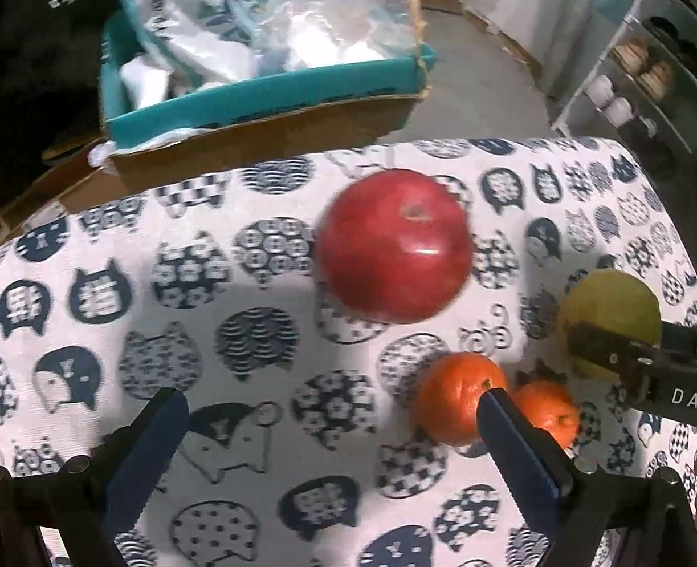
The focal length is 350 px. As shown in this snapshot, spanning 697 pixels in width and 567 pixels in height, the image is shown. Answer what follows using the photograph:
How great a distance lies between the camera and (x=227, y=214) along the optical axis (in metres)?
0.172

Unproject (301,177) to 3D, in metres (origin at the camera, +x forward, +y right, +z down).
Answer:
(0.187, -0.026, -0.059)

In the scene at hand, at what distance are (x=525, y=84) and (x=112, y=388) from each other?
59.59 inches

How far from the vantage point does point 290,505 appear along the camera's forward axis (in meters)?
0.138

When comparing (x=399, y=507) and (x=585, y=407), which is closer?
(x=399, y=507)

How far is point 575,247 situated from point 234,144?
0.321 m

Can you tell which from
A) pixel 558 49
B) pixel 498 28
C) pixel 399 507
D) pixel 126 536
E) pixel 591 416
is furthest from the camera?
pixel 498 28

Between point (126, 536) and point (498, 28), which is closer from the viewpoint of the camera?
point (126, 536)

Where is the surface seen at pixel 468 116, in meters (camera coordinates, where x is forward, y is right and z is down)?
(0.891, 0.353, -0.483)

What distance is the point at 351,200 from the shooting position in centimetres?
14.5

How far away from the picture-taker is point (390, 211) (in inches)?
5.37

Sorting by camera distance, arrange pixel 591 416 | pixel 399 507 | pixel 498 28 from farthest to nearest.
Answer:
pixel 498 28
pixel 591 416
pixel 399 507

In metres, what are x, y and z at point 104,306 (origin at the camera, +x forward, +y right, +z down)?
(0.146, -0.124, 0.011)

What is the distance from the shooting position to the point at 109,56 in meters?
0.250

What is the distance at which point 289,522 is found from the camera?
0.442 feet

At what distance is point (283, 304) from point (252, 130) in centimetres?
21.6

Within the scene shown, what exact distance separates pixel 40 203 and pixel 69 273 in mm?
512

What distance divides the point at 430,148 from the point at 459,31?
4.849 ft

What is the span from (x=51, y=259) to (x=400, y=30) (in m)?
0.374

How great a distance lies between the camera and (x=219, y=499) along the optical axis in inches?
5.11

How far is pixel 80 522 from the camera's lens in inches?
1.68

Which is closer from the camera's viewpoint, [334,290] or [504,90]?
[334,290]

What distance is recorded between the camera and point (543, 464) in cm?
6.8
